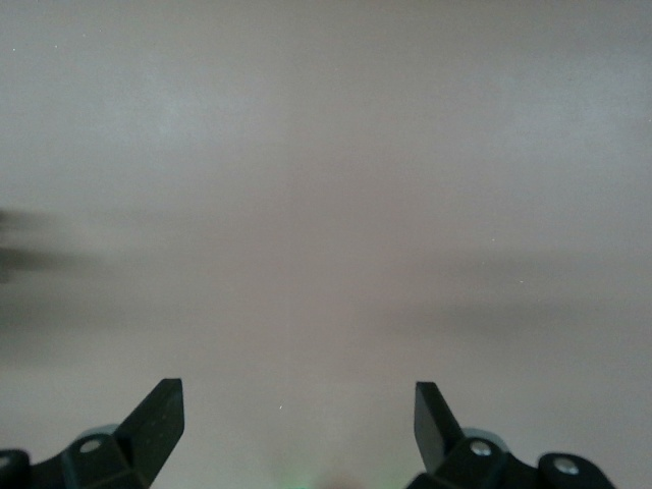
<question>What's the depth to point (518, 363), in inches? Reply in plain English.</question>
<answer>Relative to the camera, point (518, 363) sits at a depth of 24.2 inches.</answer>
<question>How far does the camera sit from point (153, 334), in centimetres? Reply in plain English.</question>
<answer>In camera coordinates, point (153, 334) has a depth of 62.0 centimetres.</answer>
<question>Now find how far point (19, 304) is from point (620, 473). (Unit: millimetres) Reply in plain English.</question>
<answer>Point (620, 473) and point (19, 304) sit about 1010 millimetres from each other.</answer>
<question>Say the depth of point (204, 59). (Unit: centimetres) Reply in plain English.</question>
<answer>The z-distance from the camera to point (204, 59) is 54.0 centimetres.</answer>
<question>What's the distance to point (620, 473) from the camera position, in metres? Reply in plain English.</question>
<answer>The camera sees point (620, 473) at a depth of 0.647 metres.</answer>
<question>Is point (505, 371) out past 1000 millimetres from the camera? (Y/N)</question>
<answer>N</answer>
